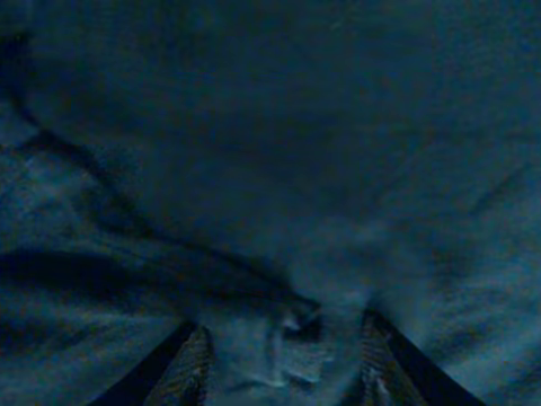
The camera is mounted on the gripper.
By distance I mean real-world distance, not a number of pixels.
1. What distance is there between the spot at [40, 352] and the spot at [400, 91]?
4.7 in
2. Tell which is farther away: the spot at [400, 91] or the spot at [40, 352].
the spot at [40, 352]
3. The spot at [70, 335] and the spot at [289, 288]: distance?
2.5 in
